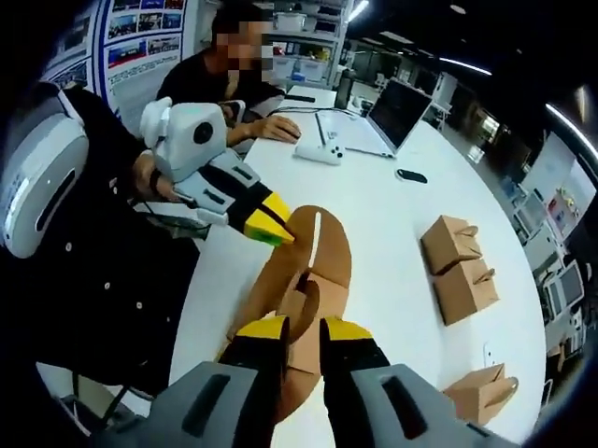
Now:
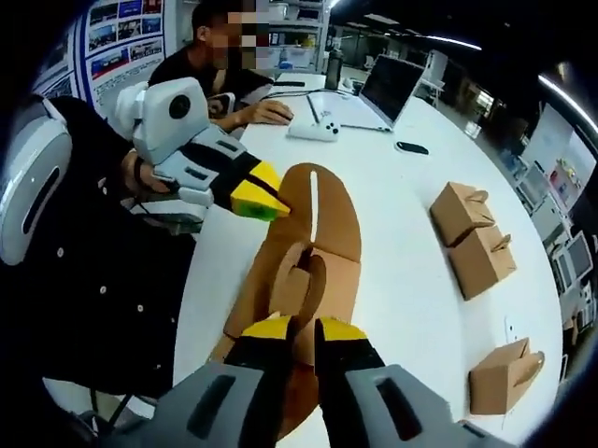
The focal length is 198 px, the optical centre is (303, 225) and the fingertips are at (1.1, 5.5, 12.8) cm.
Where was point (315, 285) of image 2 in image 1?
[309, 305]
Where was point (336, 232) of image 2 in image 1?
[331, 260]
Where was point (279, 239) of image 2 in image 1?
[282, 262]
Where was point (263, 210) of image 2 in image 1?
[270, 236]
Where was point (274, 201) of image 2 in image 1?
[281, 230]
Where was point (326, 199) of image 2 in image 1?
[326, 233]
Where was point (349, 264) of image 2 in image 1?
[339, 289]
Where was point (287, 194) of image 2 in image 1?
[293, 226]
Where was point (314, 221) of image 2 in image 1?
[313, 251]
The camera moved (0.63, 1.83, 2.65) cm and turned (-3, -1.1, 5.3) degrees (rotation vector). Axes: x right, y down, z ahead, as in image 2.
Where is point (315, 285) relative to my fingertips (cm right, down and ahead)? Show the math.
In image 1: (309, 305)
Lens distortion: small
Without the rotation = (309, 305) rotated by (3, 1.1, -5.3) degrees = (319, 292)
Disparity in y = 292 - 285 = 7 px, too small to triangulate
Estimated depth: about 15.9 cm
Right of the camera: about 0.9 cm
Down from the camera: about 5.0 cm
Offset = (right, down, depth) - fingertips = (0.9, 5.0, 15.9) - (1.1, 5.5, 12.8) = (-0.2, -0.5, 3.1) cm
Between the fingers? no
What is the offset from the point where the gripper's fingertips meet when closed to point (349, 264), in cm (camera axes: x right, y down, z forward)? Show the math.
In image 1: (339, 289)
Lens distortion: too large to triangulate
Estimated depth: about 18.4 cm
Right of the camera: about 4.4 cm
Down from the camera: about 3.8 cm
Offset = (right, down, depth) - fingertips = (4.4, 3.8, 18.4) - (1.1, 5.5, 12.8) = (3.3, -1.7, 5.6) cm
Between the fingers? no
